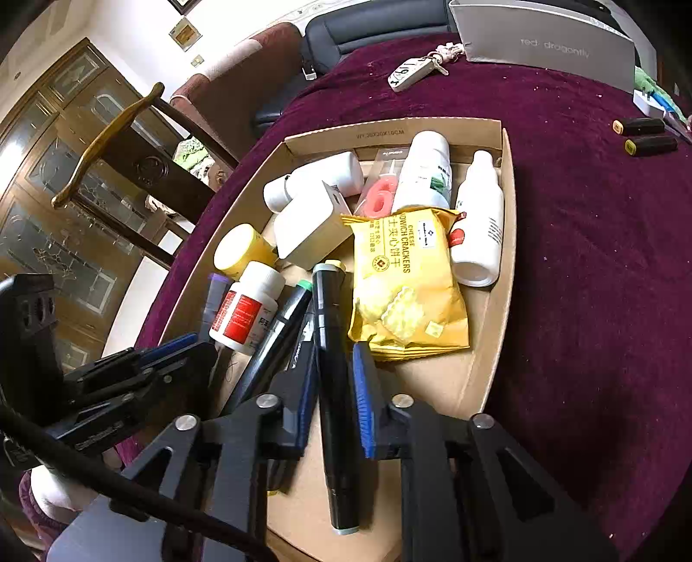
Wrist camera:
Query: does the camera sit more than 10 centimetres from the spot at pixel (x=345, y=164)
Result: yes
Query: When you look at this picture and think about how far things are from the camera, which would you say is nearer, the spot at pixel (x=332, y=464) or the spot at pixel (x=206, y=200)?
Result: the spot at pixel (x=332, y=464)
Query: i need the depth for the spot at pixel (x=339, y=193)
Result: 17.0 centimetres
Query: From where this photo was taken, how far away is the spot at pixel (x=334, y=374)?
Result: 11.0 centimetres
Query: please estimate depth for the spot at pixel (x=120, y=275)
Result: 209.5 centimetres
